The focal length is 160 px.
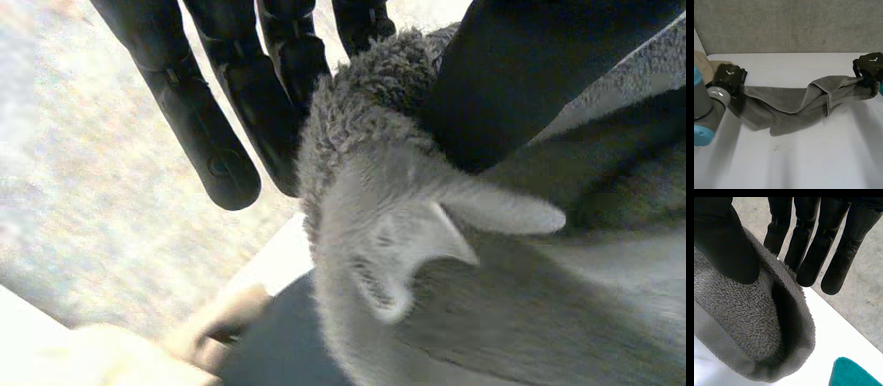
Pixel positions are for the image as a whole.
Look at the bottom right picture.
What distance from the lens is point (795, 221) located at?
0.628m

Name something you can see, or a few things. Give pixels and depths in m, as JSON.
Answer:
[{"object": "teal cloth", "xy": [851, 372], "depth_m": 0.317}]

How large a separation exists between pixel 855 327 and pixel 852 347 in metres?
0.142

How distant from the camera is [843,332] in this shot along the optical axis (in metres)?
0.515

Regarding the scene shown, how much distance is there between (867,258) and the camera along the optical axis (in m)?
0.537

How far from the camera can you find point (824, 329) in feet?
1.496

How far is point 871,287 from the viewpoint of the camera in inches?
21.60

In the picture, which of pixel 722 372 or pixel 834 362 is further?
pixel 834 362

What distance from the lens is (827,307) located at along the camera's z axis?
594 mm

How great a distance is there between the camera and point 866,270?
0.546 meters

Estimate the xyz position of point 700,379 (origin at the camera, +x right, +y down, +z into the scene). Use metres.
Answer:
(-0.110, 0.110, 0.189)

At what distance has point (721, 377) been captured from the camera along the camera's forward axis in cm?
20.4

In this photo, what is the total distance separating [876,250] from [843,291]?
0.587 ft

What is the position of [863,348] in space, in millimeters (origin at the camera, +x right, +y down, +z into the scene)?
(246, 188, 517)

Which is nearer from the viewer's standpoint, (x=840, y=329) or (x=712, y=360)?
(x=712, y=360)

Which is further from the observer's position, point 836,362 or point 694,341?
point 836,362

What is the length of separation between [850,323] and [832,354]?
0.262m

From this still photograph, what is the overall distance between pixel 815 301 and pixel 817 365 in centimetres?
27.0
